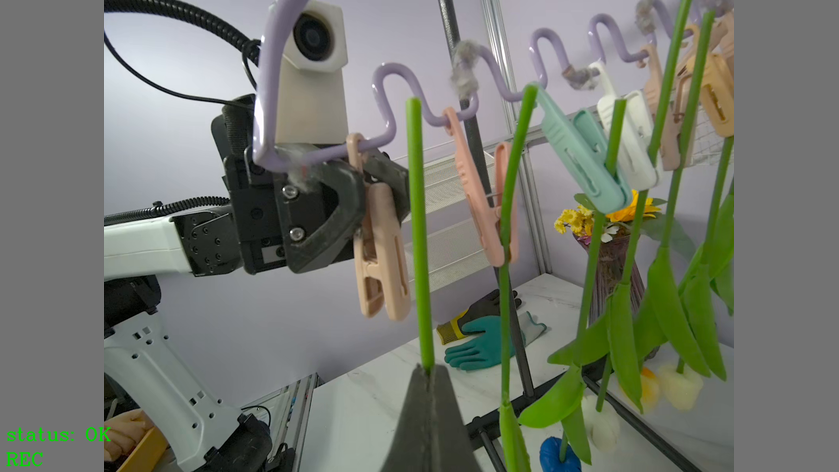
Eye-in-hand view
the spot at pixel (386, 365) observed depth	654 millimeters
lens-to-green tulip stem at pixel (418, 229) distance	86 millimeters
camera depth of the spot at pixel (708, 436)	318 millimeters
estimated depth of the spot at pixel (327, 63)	156 millimeters
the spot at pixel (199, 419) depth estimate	366 millimeters
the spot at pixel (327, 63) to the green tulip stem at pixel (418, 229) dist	128 millimeters
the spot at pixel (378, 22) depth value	626 millimeters
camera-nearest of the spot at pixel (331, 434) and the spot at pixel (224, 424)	The spot at pixel (224, 424)
